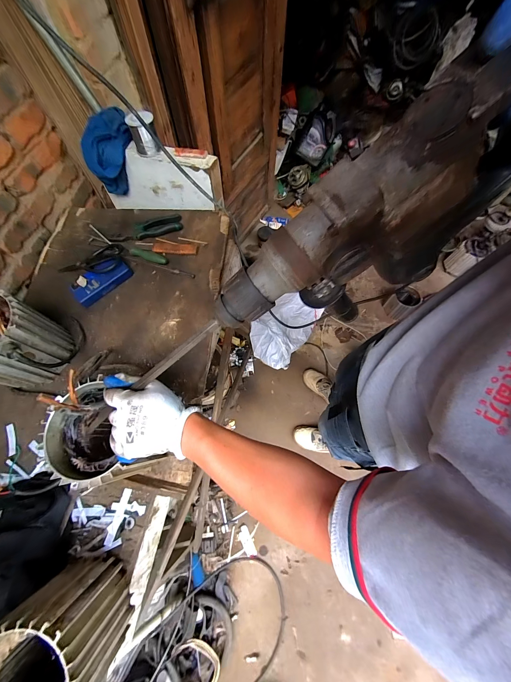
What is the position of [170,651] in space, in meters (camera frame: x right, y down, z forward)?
(-0.286, 1.044, 0.841)

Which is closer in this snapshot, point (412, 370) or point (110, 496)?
point (412, 370)

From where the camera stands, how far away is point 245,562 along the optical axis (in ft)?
3.327

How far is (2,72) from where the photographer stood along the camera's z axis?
470 mm

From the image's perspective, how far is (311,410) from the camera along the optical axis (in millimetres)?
1242

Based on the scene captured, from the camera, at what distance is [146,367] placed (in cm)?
52.0

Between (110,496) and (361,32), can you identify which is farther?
(361,32)

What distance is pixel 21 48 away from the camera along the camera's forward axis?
45.7 cm

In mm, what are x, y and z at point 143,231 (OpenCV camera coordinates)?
(-277, -273, 622)

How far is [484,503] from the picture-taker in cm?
15.3

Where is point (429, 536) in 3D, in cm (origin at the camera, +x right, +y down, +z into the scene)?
(10.2, 11.4, 14.6)

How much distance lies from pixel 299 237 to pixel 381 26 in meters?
1.485

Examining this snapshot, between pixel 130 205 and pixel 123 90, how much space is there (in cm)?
24.7

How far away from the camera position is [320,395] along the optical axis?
1.259 m

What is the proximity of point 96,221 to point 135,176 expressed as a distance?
147mm

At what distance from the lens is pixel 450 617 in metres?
0.124

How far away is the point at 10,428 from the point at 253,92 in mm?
1122

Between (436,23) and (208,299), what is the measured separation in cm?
143.6

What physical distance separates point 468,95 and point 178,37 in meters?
0.692

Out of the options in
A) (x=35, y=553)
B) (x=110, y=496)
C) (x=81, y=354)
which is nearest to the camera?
(x=35, y=553)

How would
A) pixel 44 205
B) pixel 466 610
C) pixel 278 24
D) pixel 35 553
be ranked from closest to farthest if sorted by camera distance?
pixel 466 610 < pixel 35 553 < pixel 44 205 < pixel 278 24

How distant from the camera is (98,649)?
29.5cm

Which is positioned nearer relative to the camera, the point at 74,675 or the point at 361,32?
the point at 74,675
